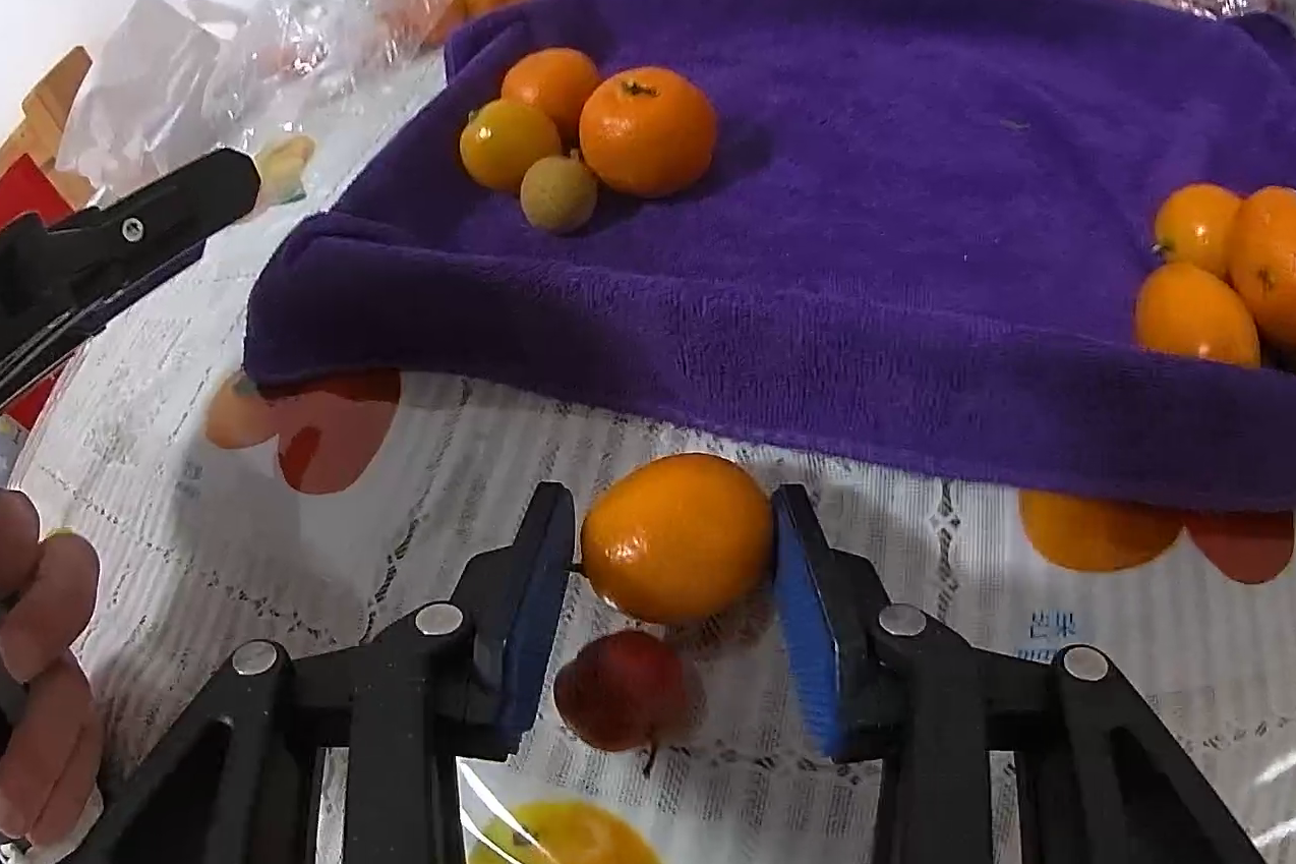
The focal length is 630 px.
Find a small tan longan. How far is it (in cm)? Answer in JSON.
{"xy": [560, 194], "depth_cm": 17.9}
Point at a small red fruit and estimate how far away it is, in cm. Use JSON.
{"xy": [624, 688], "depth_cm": 9.4}
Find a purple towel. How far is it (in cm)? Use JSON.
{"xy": [914, 179], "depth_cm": 17.7}
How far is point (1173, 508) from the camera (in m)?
0.104
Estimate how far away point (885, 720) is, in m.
0.065
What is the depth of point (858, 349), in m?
0.111
